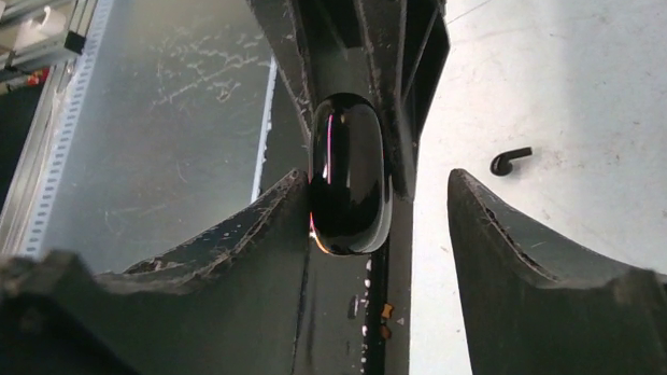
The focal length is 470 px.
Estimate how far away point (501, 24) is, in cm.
37.5
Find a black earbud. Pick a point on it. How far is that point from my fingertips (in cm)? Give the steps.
Where the fingertips would meet: at (378, 180), depth ~ 14.9 cm
Black earbud: at (501, 164), depth ~ 32.3 cm
Forward = object depth - fingertip depth = 32.3 - 14.9 = 17.4 cm
Right of the fingertips ~ 8.5 cm
Down from the fingertips ~ 1.0 cm
Straight-line distance = sqrt(forward**2 + right**2 + down**2) = sqrt(17.4**2 + 8.5**2 + 1.0**2) = 19.4 cm
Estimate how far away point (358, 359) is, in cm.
33.3
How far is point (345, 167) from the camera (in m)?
0.140
